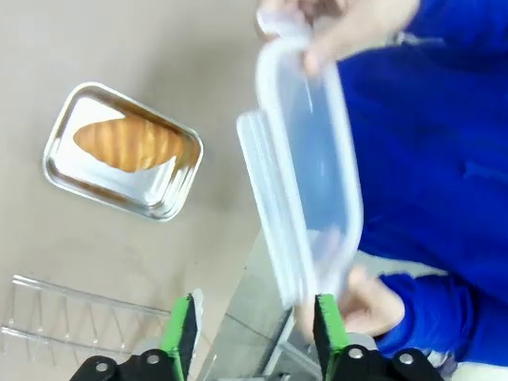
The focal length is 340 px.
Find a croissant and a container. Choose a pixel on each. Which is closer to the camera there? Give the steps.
Croissant: at (131, 143), depth ≈ 40.4 cm
Container: at (154, 193), depth ≈ 48.2 cm
Depths: 40.4 < 48.2
Closer: croissant
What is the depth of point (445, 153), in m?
0.371
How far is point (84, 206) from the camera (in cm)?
43.5
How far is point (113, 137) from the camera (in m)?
0.397
